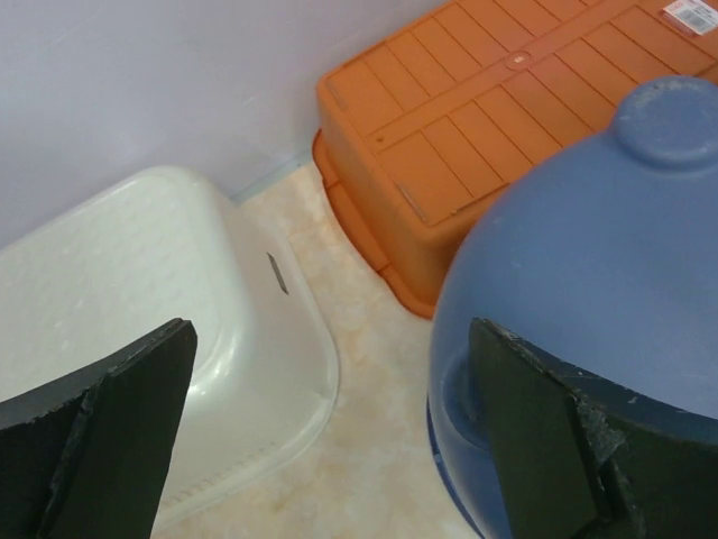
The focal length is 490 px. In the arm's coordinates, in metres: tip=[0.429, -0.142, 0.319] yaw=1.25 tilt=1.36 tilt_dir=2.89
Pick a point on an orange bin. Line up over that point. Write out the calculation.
Orange bin: pixel (498, 81)
Where the gripper would land: (433, 451)
Error right in the image ≈ 0.094 m
Error up in the image ≈ 0.277 m
Image right, in the arm's axes = (cos(yaw), sin(yaw)) = (cos(1.25), sin(1.25)) = (0.315, 0.949)
Image up, in the arm's axes = (-sin(yaw), cos(yaw)) = (-0.949, 0.315)
Move = error right × image right + error up × image up = 0.094 × (0.315, 0.949) + 0.277 × (-0.949, 0.315) = (-0.233, 0.176) m
New position = tip + move = (0.429, -0.142) + (-0.233, 0.176) = (0.196, 0.034) m
Distance to move = √((-0.233)² + 0.176²) = 0.292 m
Lined up before the move (within 0.02 m)? 0.292 ≥ 0.02, so no
